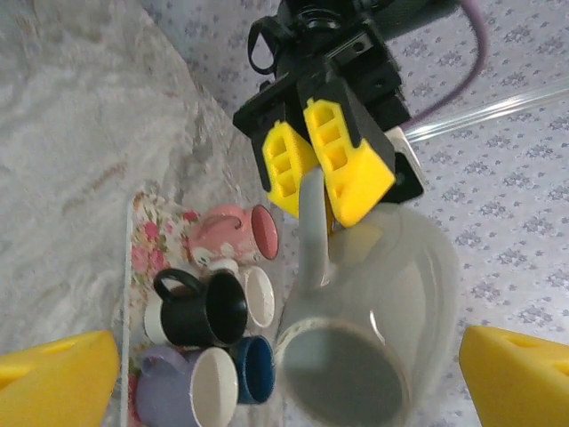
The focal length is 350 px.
The handle at pixel x=311, y=235 sideways from the fingers: how far? 0.4 in right
How far is the lavender mug at pixel x=179, y=374 laterally from where the fingertips are? 4.4 in left
How far should I advance the hand so its fingertips are level with the handle at pixel x=311, y=235? around 2.1 in
How should the TCP move vertically in its camera image, up or down, to point straight at the lavender mug at pixel x=179, y=374? down
By how much should the gripper move forward to bring its tips level with the lavender mug at pixel x=179, y=374? around 7.3 in
